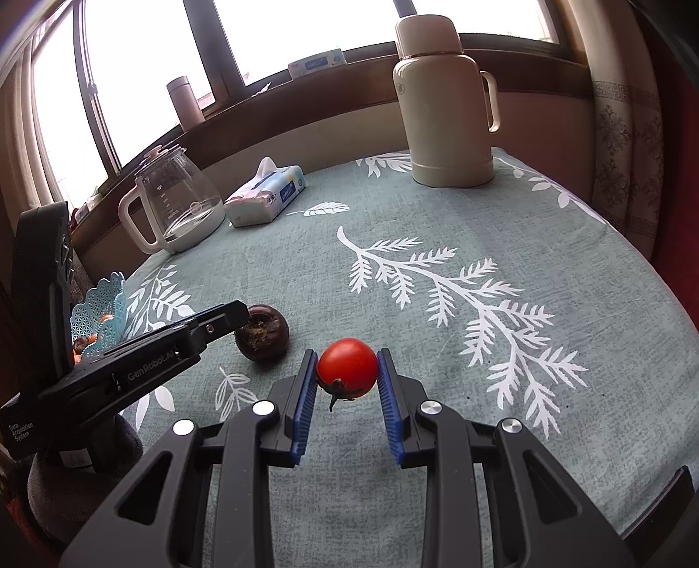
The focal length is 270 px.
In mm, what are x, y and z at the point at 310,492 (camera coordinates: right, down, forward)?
(-19, 107, 110)

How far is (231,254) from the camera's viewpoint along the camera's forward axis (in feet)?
1.08

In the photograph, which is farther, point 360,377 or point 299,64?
point 299,64

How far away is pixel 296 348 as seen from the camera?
0.19 m

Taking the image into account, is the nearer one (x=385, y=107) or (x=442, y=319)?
(x=442, y=319)

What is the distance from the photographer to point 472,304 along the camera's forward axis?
0.17m

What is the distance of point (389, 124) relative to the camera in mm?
515

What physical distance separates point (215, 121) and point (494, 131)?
597 millimetres

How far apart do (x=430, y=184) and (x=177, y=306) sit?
36.8 cm

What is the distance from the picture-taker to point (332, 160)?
1.856 feet

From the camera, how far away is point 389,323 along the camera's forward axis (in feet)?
0.60

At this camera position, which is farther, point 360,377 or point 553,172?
point 553,172

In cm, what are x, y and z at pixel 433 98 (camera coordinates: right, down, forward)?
(10.3, -22.9, 25.4)

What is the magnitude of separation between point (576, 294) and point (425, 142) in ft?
0.86

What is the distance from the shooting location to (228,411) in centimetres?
16.1

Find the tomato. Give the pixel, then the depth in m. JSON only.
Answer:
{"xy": [347, 368], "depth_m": 0.107}

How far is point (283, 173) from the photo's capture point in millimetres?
418

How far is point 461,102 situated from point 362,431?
0.35 m
